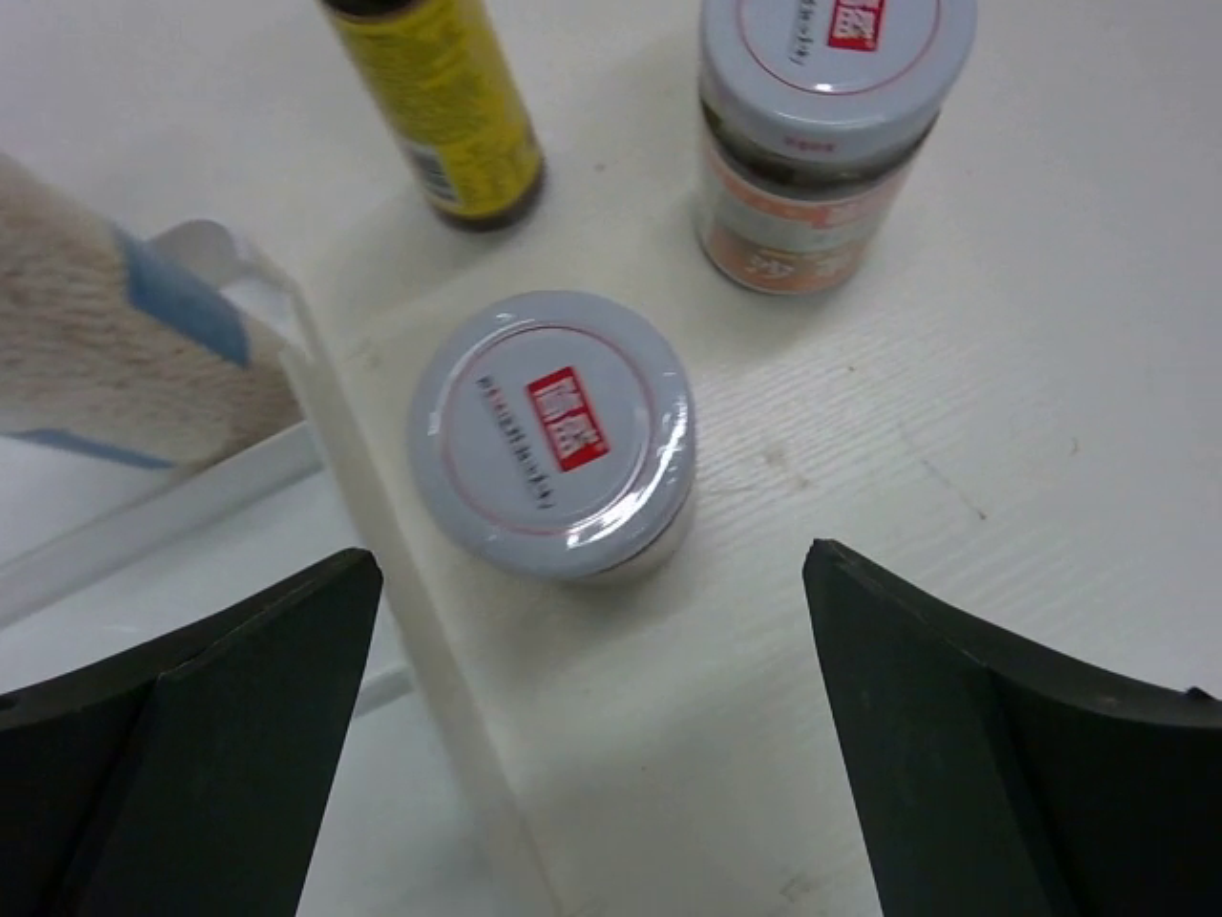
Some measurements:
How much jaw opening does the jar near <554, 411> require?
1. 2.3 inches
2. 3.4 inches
1
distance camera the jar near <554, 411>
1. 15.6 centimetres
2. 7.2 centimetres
1
